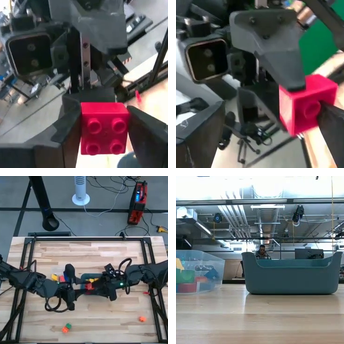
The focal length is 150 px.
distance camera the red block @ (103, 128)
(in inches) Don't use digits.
four inches
